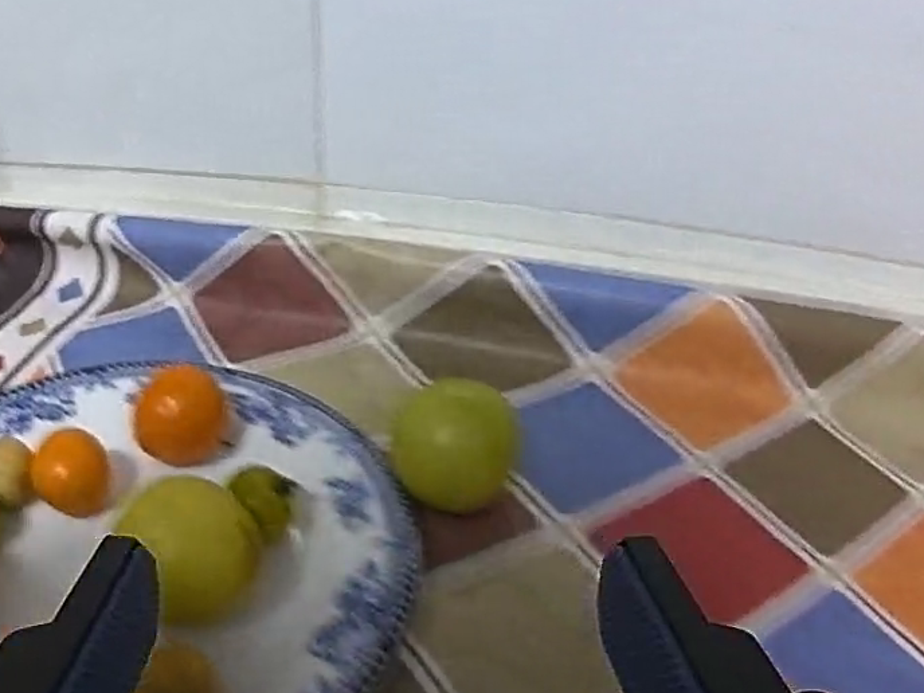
Measured in 3D, the distance from the blue-and-white plate at [302, 652] to the large green fruit at [451, 439] is 9.1 cm.
A grasp on the orange at [183, 415] requires a jaw opening of about 3.6 cm.
In reality, the large green fruit at [451, 439] is 4.6 cm wide.
Measured from the camera, the closer of the large green fruit at [451, 439] and the blue-and-white plate is the blue-and-white plate.
